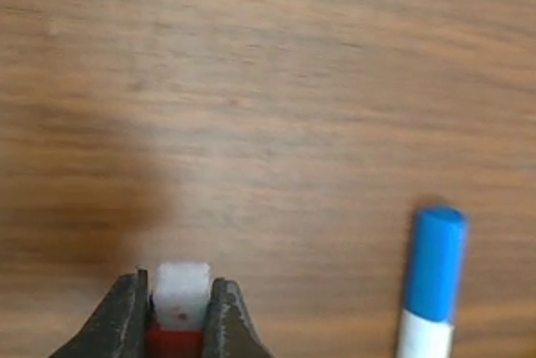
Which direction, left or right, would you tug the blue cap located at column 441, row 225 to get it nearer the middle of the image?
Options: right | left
left
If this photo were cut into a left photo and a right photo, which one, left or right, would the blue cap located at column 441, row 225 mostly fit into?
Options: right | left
right
